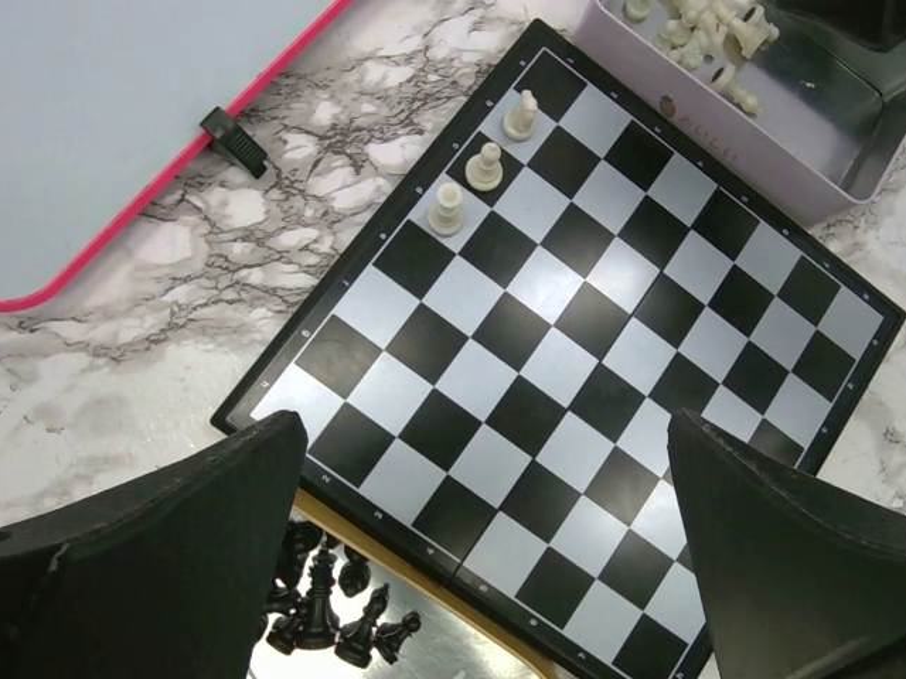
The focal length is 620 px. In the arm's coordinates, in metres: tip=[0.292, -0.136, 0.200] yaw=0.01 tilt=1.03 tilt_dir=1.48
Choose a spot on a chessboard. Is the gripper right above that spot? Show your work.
Chessboard: at (493, 352)
Where the gripper would land: (440, 433)
Error right in the image ≈ 0.026 m
Error up in the image ≈ 0.042 m
Image right, in the arm's axes = (cos(yaw), sin(yaw)) = (cos(0.01), sin(0.01)) = (1.000, 0.010)
Image up, in the arm's axes = (-sin(yaw), cos(yaw)) = (-0.010, 1.000)
Move = error right · image right + error up · image up = 0.026 · (1.000, 0.010) + 0.042 · (-0.010, 1.000) = (0.026, 0.042) m
Goal = tip + move = (0.292, -0.136) + (0.026, 0.042) = (0.318, -0.094) m
Length of the move = √(0.026² + 0.042²) = 0.049 m
Lined up (within 0.02 m)? 0.049 ≥ 0.02, so no
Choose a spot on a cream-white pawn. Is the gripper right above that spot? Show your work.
Cream-white pawn: at (484, 170)
Where the gripper would land: (440, 433)
Error right in the image ≈ 0.019 m
Error up in the image ≈ 0.133 m
Image right, in the arm's axes = (cos(yaw), sin(yaw)) = (cos(0.01), sin(0.01)) = (1.000, 0.010)
Image up, in the arm's axes = (-sin(yaw), cos(yaw)) = (-0.010, 1.000)
Move = error right · image right + error up · image up = 0.019 · (1.000, 0.010) + 0.133 · (-0.010, 1.000) = (0.018, 0.133) m
Goal = tip + move = (0.292, -0.136) + (0.018, 0.133) = (0.310, -0.003) m
Length of the move = √(0.018² + 0.133²) = 0.134 m
Lined up (within 0.02 m)? 0.134 ≥ 0.02, so no
